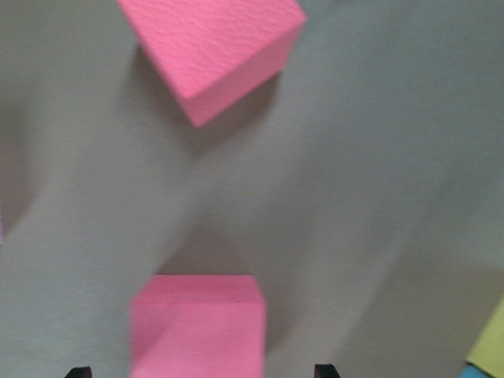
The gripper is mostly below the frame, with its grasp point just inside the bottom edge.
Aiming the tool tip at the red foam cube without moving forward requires 0.002 meters left and 0.009 meters up.
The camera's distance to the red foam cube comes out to 0.164 meters.
